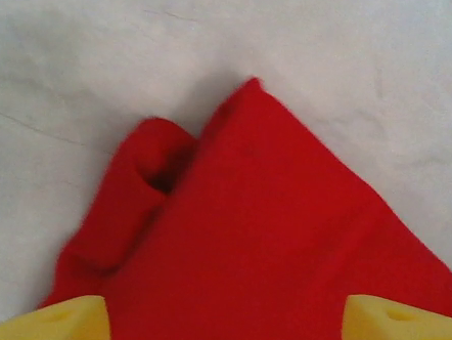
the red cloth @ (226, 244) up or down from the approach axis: down
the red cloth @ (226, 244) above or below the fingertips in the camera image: above
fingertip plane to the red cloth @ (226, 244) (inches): 2.7
